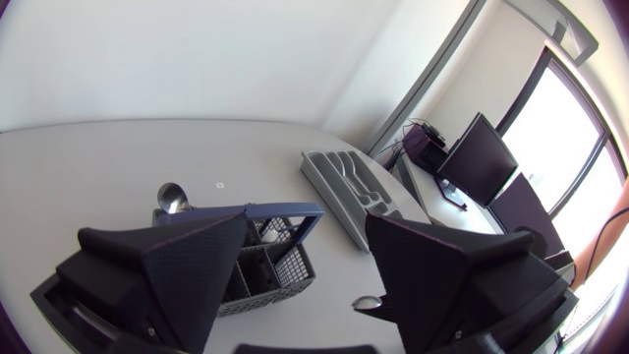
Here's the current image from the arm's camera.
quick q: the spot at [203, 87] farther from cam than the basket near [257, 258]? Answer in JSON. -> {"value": true}
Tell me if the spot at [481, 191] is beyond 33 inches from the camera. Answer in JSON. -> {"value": true}
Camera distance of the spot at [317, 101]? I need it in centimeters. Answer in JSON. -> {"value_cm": 93.4}
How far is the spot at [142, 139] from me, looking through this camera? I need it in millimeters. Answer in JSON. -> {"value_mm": 463}
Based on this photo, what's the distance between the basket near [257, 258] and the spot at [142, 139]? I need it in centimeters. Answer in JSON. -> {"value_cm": 42.6}
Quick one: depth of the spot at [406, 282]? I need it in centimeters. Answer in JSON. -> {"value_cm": 6.6}
